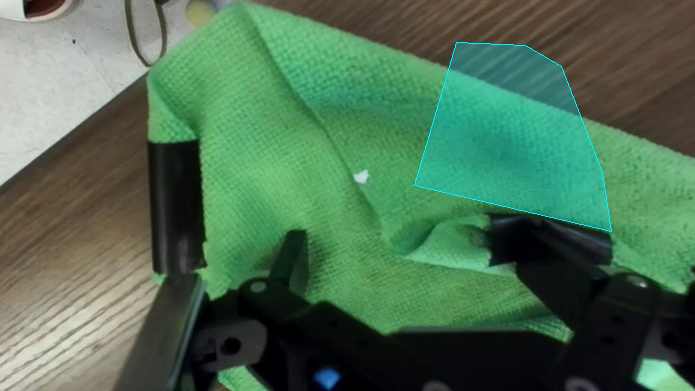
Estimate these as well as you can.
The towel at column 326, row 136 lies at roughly 13.6 cm from the camera.
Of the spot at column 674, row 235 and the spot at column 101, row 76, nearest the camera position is the spot at column 674, row 235.
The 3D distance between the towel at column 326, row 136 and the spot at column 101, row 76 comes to 84.6 cm.
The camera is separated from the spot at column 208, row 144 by 13.3 cm.
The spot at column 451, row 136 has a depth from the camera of 13.4 cm.
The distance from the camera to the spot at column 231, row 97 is 12.8 cm.
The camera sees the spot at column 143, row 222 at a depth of 15.1 cm.
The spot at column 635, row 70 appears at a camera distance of 13.9 cm.
